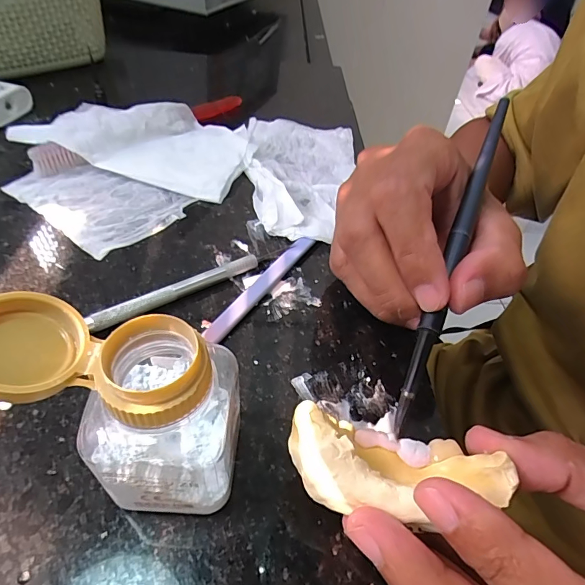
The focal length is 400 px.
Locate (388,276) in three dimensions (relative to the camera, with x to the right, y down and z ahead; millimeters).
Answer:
(37, -6, 155)

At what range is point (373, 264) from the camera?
156 mm

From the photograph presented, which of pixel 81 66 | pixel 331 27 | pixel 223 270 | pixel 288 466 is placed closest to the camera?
pixel 288 466

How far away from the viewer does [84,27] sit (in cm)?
39.3

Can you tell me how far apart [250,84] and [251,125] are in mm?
549

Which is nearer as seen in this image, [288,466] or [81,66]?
[288,466]

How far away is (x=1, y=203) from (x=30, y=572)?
0.21 m

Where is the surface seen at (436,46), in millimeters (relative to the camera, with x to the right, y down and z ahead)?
(470, -802, 1315)

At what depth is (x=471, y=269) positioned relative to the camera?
0.15 m

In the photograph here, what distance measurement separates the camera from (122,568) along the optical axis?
0.13m

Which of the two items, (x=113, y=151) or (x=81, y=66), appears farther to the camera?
(x=81, y=66)

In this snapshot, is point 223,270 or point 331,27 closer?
point 223,270

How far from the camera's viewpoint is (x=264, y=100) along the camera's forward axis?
0.91m

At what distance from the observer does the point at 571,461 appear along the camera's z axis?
0.408 feet

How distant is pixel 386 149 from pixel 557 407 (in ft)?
0.81

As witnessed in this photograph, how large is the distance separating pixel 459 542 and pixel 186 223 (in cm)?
21.5

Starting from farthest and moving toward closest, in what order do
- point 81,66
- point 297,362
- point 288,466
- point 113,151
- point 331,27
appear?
point 331,27 > point 81,66 > point 113,151 > point 297,362 > point 288,466

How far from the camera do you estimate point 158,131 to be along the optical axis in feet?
1.01

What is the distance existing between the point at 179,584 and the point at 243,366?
0.271ft

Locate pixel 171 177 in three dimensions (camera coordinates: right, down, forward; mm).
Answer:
(-81, -78, 272)

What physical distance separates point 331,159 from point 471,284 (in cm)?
19.8

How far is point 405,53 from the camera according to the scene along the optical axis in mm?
1286

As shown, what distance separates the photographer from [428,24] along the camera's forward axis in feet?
4.17
